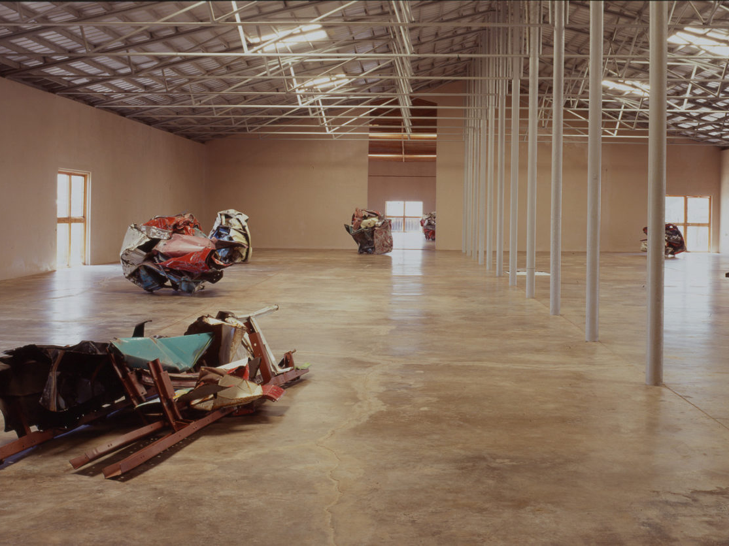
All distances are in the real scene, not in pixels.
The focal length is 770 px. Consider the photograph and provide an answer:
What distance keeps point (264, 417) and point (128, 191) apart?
1937 cm

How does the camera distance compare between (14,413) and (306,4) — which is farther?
(306,4)

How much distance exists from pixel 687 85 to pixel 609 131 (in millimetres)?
6863

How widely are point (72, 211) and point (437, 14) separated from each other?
35.3ft

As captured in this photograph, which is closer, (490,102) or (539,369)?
(539,369)

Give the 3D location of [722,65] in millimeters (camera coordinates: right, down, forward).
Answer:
(8173, -4734, 17212)

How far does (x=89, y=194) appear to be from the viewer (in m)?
20.4

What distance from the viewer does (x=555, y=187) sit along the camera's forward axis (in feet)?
32.9

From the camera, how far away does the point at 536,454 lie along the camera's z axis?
13.5 feet

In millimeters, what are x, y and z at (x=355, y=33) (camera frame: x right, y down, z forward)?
(-221, -6015, 19322)

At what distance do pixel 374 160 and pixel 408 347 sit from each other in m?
35.0

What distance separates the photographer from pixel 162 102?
22.6 metres

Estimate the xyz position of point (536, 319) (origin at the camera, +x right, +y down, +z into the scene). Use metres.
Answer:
(2.23, 0.60, 9.88)

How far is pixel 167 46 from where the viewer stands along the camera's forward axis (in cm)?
1651

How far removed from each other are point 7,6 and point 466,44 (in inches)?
646

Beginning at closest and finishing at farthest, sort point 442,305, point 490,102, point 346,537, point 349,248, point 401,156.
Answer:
point 346,537
point 442,305
point 490,102
point 349,248
point 401,156

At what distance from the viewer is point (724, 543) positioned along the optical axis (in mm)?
2945

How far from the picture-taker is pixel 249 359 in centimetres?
550

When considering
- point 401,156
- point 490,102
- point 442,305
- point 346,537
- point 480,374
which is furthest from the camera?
point 401,156

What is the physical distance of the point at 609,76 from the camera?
62.0ft

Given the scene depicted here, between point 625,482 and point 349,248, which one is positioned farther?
point 349,248

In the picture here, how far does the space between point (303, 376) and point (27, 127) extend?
1317 cm

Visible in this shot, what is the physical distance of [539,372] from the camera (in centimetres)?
639
